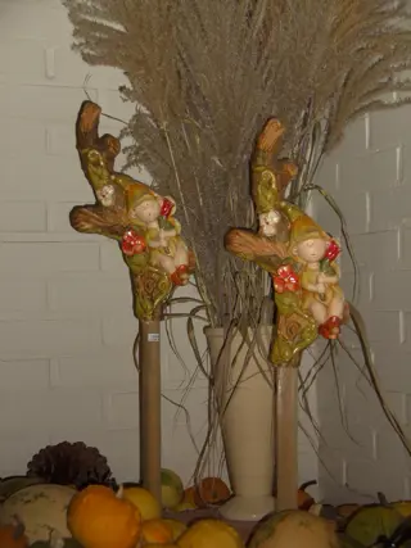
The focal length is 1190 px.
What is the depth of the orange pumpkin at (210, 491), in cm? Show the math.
Edge pixels: (193, 493), (231, 493)
Actual size ~ 7.3 cm
Size in pixels = 231 - 193 = 38 px
Distance = focal length * actual size / size in pixels = 1190 * 7.3 / 38 = 228.6 cm
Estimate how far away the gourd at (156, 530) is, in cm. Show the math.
Edge pixels: (140, 534), (173, 534)
Actual size ~ 5.5 cm
Size in pixels = 173 - 140 = 33 px
Distance = focal length * actual size / size in pixels = 1190 * 5.5 / 33 = 198.3 cm
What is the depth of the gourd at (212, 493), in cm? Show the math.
Edge pixels: (193, 492), (230, 492)
Actual size ~ 7.2 cm
Size in pixels = 230 - 193 = 37 px
Distance = focal length * actual size / size in pixels = 1190 * 7.2 / 37 = 231.6 cm
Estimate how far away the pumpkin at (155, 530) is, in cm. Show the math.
Edge pixels: (140, 534), (173, 534)
Actual size ~ 5.5 cm
Size in pixels = 173 - 140 = 33 px
Distance = focal length * actual size / size in pixels = 1190 * 5.5 / 33 = 198.3 cm
